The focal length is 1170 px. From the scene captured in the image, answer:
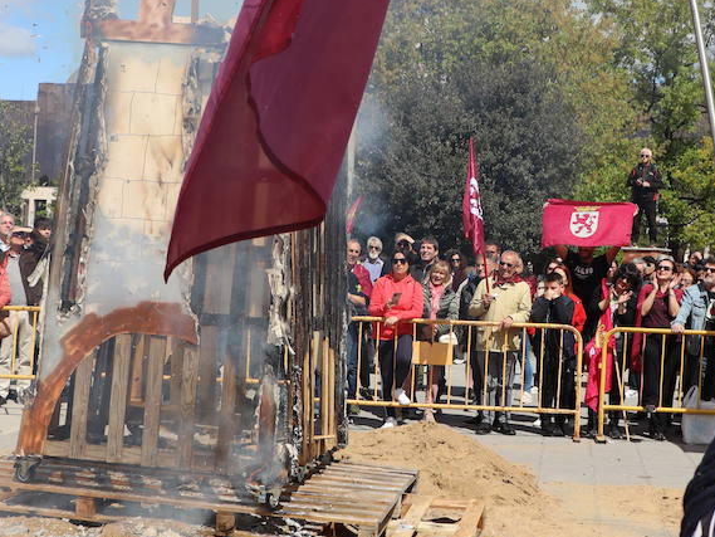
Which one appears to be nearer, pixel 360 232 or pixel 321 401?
pixel 321 401

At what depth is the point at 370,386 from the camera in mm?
13664

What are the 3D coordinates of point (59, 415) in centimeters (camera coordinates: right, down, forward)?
(-176, 88, 727)

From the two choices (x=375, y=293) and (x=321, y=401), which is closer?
(x=321, y=401)

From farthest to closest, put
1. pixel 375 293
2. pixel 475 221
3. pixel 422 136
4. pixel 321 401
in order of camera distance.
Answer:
pixel 422 136
pixel 475 221
pixel 375 293
pixel 321 401

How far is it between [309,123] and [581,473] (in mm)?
7849

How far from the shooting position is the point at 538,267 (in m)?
29.4

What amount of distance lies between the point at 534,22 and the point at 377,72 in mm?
5075

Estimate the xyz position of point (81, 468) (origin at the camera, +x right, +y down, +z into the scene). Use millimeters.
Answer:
(-1590, 1161, 7065)

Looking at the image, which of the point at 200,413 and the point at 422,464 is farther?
the point at 422,464

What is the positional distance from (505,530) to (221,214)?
5.34 metres

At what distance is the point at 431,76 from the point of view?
3585 cm

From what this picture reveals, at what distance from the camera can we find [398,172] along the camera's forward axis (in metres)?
34.2

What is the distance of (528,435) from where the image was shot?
12647mm

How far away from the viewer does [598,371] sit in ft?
41.9

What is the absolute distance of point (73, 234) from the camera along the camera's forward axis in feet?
22.7

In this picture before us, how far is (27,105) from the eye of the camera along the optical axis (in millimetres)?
60950

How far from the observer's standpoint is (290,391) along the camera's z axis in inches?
280

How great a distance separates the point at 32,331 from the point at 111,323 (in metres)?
6.99

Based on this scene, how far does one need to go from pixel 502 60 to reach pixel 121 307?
29553mm

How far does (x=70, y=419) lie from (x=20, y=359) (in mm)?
7127

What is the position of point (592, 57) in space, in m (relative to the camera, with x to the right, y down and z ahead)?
(7.22, -6.50, 35.40)

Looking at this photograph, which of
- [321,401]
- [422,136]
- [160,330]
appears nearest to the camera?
[160,330]
